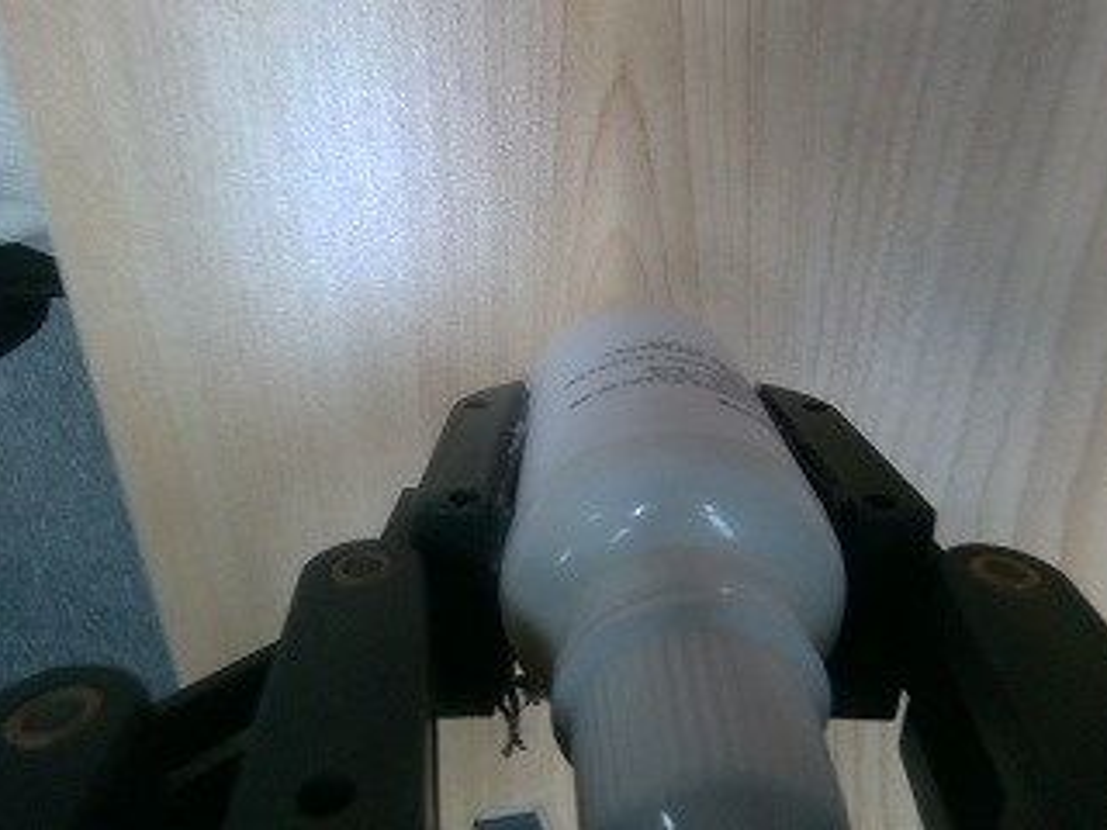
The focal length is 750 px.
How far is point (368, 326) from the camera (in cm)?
17.0
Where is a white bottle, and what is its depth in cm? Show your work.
Location: (672, 568)
Opposite edges: (502, 571), (838, 566)
Apparent size = √((838 - 502)² + (571 - 566)²) = 336 px
Real size ≈ 3.2 cm
Depth = focal length · real size / apparent size = 750 · 3.2 / 336 = 7.1 cm
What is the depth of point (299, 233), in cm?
16.3
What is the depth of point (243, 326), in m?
0.171
